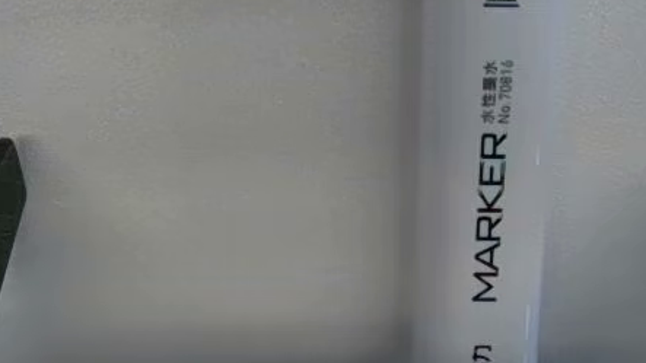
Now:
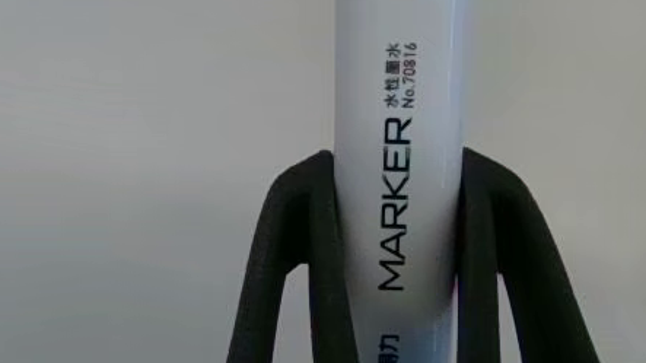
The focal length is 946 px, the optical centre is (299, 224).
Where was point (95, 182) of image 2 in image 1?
out of view
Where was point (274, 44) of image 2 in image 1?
out of view
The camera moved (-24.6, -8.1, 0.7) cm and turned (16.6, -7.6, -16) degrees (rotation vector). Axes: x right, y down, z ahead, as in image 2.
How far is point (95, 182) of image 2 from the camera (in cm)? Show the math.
In image 1: out of view, so can't triangulate
Estimated depth ≈ 17.8 cm
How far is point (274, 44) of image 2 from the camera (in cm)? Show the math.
In image 1: out of view, so can't triangulate
Estimated depth ≈ 17.8 cm
